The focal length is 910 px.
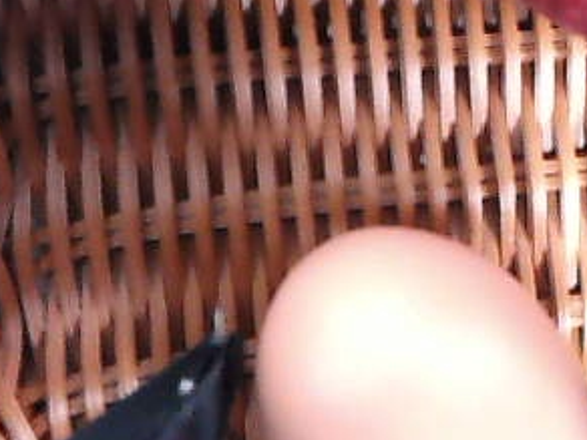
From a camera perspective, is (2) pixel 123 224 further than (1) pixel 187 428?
Yes

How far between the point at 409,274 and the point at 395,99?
4.0 centimetres

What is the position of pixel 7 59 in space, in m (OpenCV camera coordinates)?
(-0.041, -0.024, 0.141)

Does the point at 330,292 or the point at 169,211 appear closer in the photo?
the point at 330,292

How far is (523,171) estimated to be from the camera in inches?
5.64

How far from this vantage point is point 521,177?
14.4 cm

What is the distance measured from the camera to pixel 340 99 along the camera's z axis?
14.1 centimetres

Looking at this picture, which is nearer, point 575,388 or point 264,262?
point 575,388

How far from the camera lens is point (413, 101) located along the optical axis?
140 millimetres

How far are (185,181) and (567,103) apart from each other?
6.1cm

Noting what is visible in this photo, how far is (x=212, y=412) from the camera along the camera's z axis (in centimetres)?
11.5

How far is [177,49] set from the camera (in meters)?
0.14

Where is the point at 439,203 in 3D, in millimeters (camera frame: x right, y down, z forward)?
(23, -2, 143)

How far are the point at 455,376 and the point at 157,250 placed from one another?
0.192ft

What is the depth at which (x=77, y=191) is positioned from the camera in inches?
5.80

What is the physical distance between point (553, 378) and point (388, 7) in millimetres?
63

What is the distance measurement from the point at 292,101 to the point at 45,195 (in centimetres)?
4.0

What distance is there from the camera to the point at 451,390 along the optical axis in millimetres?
108

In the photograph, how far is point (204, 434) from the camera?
112 mm

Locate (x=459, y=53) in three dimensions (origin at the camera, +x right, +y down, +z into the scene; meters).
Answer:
(0.026, -0.026, 0.141)
